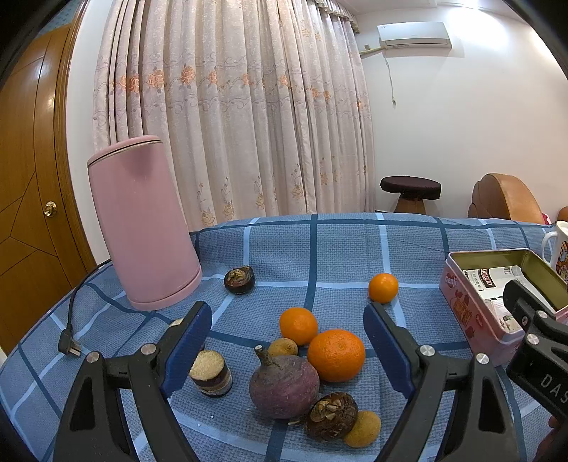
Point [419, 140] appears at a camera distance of 6 ft.
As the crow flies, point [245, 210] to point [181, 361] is 4 ft.
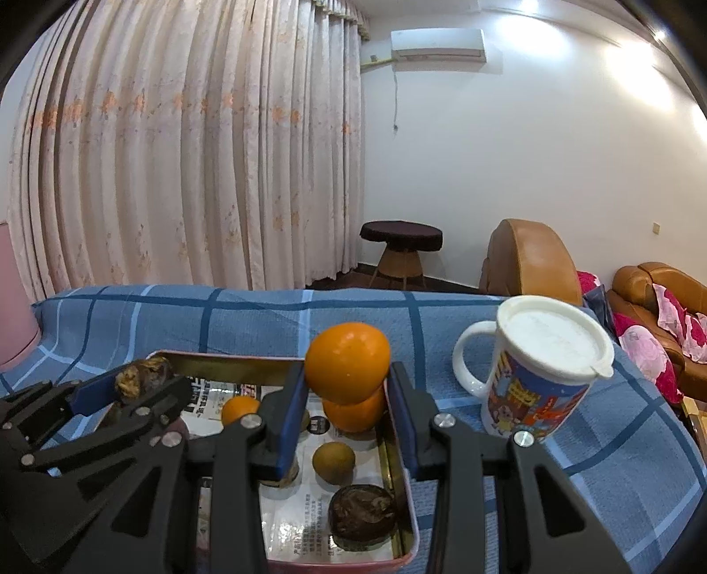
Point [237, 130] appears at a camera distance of 4 ft.
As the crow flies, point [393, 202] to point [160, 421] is 8 ft.
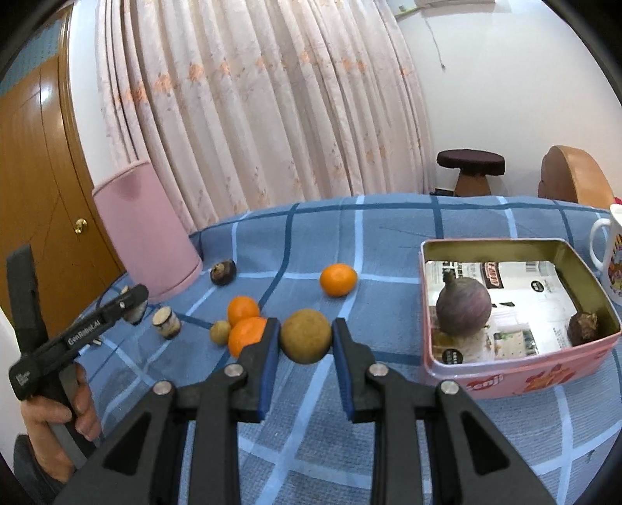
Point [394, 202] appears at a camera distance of 1 ft.
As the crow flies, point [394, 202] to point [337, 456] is 1 ft.
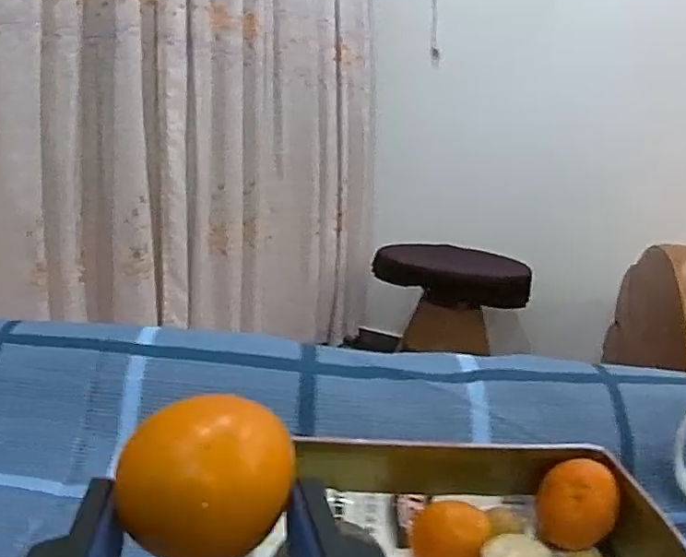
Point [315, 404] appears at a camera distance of 1 ft.
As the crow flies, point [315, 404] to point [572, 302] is 8 ft.
